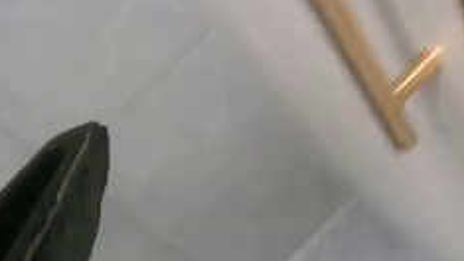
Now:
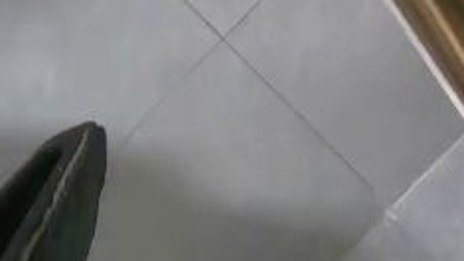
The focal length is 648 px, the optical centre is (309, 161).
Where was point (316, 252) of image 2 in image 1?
out of view
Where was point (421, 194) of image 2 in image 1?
out of view
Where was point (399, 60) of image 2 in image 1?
[248, 175]
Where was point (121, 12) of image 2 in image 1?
out of view
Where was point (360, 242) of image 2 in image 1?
out of view
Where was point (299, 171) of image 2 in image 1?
out of view
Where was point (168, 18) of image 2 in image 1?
out of view
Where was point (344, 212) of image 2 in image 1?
out of view
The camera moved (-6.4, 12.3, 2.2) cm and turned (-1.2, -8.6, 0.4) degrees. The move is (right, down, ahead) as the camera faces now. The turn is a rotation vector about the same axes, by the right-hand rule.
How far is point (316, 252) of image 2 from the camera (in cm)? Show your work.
Match in image 1: out of view, so can't triangulate
Depth: about 91.0 cm
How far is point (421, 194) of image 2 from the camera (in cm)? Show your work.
Match in image 1: out of view, so can't triangulate
Depth: about 93.1 cm
